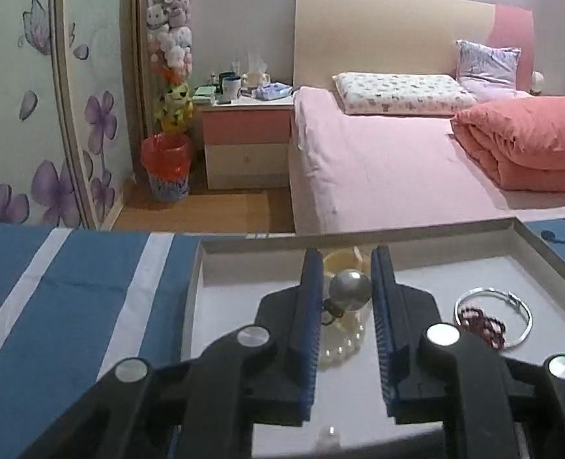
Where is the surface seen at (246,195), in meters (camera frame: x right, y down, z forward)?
(-0.185, -0.166, 2.018)

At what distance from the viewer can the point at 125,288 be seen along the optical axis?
1.146 ft

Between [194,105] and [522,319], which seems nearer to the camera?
[522,319]

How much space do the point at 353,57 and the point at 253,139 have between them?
0.702m

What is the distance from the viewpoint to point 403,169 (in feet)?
4.124

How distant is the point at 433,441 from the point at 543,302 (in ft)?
0.628

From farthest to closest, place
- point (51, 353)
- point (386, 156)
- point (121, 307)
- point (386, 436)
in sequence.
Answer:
point (386, 156) > point (121, 307) > point (51, 353) > point (386, 436)

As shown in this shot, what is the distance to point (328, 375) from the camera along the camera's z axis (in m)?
0.271

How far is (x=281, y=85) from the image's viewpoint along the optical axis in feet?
6.587

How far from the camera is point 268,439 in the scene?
228 mm

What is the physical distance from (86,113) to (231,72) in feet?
2.745

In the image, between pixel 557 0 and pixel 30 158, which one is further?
pixel 557 0

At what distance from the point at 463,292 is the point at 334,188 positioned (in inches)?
33.46

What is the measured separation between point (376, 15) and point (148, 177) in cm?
145.8

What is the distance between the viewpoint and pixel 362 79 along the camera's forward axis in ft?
6.164

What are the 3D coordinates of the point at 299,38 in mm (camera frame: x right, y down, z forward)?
(68, -990, 1920)

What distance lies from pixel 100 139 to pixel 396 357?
181.1cm

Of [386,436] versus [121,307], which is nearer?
[386,436]

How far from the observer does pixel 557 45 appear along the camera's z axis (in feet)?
6.425

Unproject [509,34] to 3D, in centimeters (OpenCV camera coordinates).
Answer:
(131.7, -112.2, 186.7)

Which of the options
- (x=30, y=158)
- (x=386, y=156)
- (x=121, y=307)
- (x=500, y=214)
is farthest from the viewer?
(x=386, y=156)

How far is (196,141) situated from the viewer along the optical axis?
2070 mm

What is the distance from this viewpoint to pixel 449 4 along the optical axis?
181.5 cm
